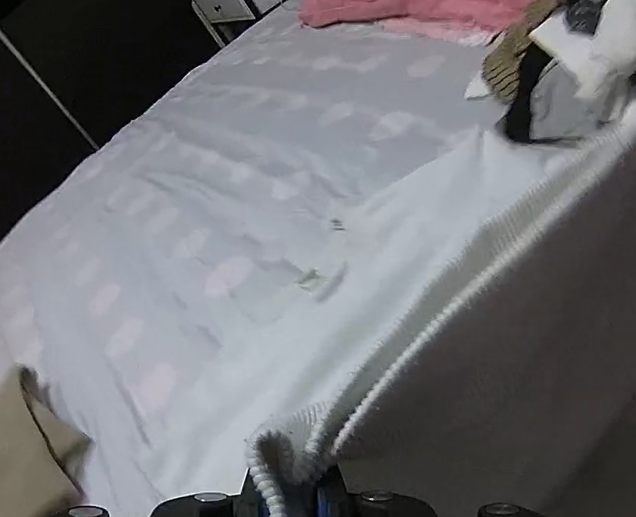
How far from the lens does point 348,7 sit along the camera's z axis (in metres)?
1.22

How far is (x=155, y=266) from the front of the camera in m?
0.87

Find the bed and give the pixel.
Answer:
(215, 205)

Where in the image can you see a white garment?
(561, 314)

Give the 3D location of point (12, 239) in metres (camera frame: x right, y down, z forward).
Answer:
(-0.874, -0.076, 1.479)

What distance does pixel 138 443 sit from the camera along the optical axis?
601 millimetres

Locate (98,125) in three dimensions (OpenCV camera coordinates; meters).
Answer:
(-0.982, -0.626, 2.409)

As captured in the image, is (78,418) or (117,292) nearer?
(78,418)

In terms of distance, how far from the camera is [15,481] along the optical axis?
1.839 ft

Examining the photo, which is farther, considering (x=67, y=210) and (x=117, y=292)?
(x=67, y=210)

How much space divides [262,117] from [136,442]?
69.4 centimetres

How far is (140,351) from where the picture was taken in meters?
0.73

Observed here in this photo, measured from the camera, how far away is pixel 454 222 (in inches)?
23.12

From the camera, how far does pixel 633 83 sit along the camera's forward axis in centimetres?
48.3

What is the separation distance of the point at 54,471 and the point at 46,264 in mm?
701

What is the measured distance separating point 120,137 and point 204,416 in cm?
118.9

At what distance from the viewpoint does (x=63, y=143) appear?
235.6 centimetres

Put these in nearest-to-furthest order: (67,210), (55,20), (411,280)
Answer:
(411,280) < (67,210) < (55,20)

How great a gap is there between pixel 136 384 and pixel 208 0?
205.2cm
